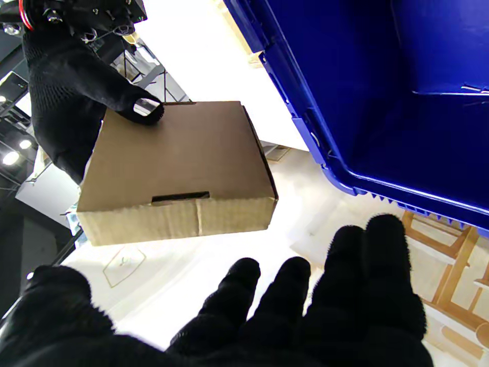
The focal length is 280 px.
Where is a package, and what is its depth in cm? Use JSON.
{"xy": [179, 167], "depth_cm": 16.3}
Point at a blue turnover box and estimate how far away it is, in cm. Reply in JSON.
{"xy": [439, 102], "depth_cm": 30.8}
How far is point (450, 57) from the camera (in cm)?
27.4
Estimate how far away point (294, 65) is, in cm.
24.1
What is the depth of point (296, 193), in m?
0.75
